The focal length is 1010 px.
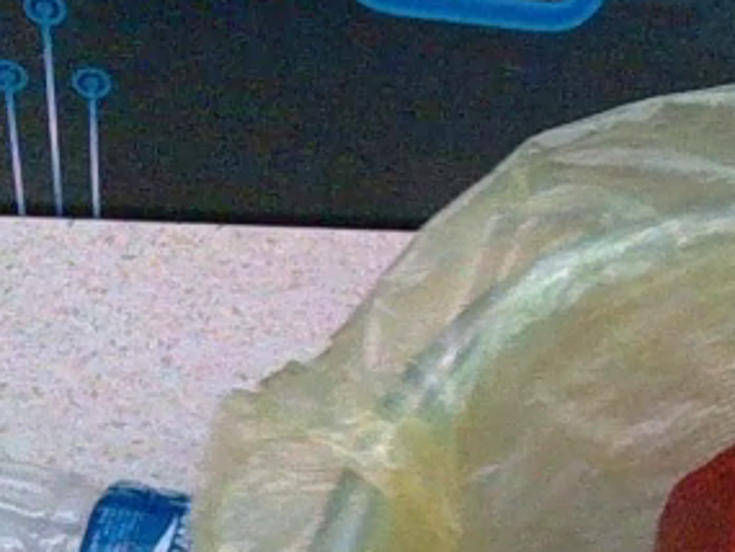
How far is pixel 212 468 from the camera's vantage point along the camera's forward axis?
165mm

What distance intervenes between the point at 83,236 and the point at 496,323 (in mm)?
410

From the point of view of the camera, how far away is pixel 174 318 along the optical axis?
532mm

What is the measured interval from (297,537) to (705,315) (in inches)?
5.06

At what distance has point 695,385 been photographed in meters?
0.258

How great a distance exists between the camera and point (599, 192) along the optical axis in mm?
205

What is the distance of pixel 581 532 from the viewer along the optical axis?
0.981 feet

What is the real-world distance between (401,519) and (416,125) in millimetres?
412

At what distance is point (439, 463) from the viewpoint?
6.57 inches

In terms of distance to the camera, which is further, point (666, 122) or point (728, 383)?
point (728, 383)

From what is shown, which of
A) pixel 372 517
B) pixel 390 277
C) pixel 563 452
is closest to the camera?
pixel 372 517

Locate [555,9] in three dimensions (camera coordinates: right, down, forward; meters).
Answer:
(0.095, -0.134, 0.506)

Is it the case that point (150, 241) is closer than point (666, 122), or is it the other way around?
point (666, 122)

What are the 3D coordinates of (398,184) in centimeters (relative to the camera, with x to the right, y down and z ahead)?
(1.9, -5.2, 58.2)

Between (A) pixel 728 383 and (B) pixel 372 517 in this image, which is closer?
(B) pixel 372 517

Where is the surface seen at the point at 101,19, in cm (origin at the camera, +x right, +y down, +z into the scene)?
(-11.8, -11.6, 48.7)

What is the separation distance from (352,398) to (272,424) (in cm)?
1.3

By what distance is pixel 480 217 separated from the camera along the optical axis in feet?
0.630

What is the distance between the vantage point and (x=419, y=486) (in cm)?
16.3

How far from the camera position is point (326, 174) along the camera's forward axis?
0.571m

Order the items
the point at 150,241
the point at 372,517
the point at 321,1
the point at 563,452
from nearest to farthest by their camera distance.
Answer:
the point at 372,517 < the point at 563,452 < the point at 321,1 < the point at 150,241

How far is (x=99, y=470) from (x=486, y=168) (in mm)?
265

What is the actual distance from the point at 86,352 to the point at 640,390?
0.331 meters
